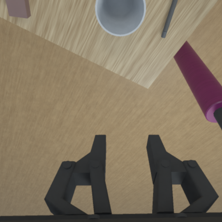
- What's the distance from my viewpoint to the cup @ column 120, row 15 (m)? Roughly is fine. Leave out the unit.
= 0.39
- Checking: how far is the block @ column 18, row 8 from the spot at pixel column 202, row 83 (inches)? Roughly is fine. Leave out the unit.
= 22
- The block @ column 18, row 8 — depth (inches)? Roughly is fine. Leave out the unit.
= 15
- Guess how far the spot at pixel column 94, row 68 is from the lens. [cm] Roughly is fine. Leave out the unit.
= 150
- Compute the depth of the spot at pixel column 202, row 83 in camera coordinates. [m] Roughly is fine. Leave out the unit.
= 0.60
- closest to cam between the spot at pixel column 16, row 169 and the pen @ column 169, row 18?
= pen @ column 169, row 18
